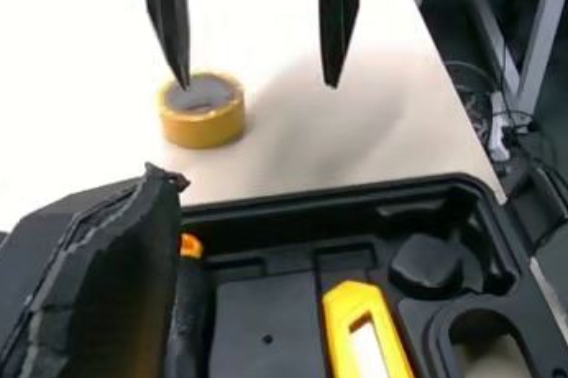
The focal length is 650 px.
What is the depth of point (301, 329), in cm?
26.1
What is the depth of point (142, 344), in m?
0.07
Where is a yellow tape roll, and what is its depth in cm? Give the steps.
Pixel: (202, 117)
Opposite edges: (161, 117), (244, 103)
Size in the image = sqrt((244 - 161)**2 + (117 - 103)**2) = 84 px
Real size ~ 4.7 cm
Distance = focal length * real size / size in the image = 650 * 4.7 / 84 = 36.4 cm
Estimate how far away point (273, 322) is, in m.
0.26
